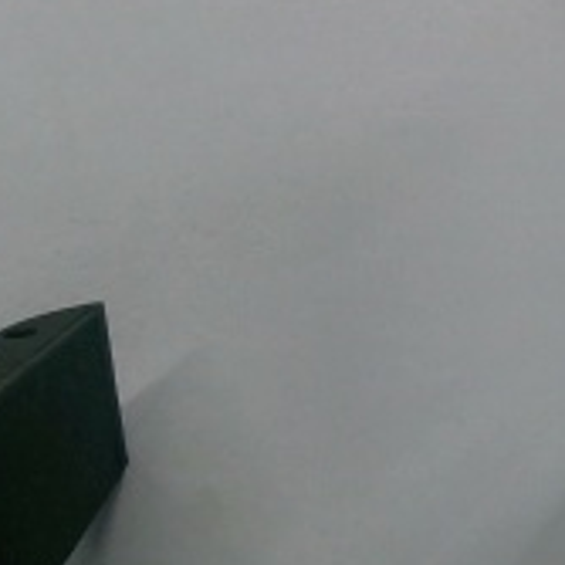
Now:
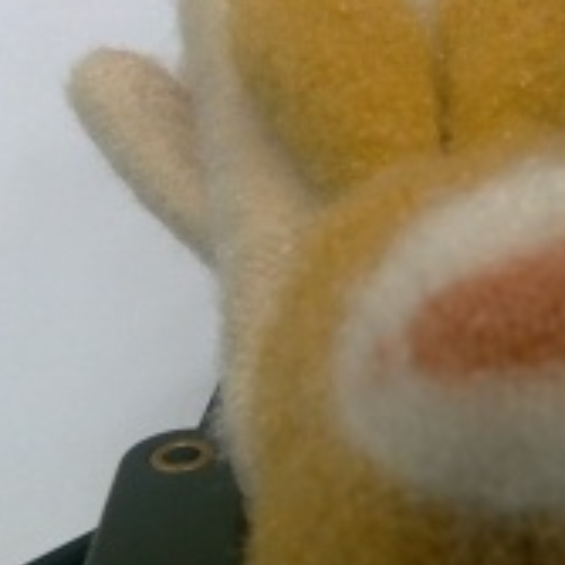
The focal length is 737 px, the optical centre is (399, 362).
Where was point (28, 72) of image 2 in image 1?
out of view
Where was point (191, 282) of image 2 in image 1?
out of view
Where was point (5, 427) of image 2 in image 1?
out of view
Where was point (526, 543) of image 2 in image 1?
out of view
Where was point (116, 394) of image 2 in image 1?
out of view
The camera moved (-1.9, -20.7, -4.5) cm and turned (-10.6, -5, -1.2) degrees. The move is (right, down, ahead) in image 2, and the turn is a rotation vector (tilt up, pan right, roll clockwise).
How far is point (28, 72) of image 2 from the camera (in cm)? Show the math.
In image 1: out of view, so can't triangulate
Depth ≈ 24.2 cm
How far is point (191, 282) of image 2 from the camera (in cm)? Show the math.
In image 1: out of view, so can't triangulate
Depth ≈ 21.7 cm
